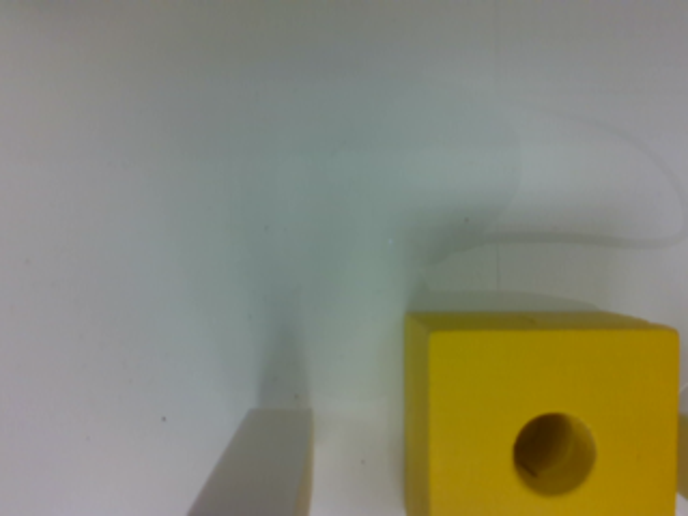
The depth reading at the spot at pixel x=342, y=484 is 15.7 cm.
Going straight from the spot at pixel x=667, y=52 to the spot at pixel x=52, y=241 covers 15.1 cm.
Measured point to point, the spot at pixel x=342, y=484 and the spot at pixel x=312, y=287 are 4.8 cm apart.
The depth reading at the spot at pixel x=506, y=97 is 15.7 cm.
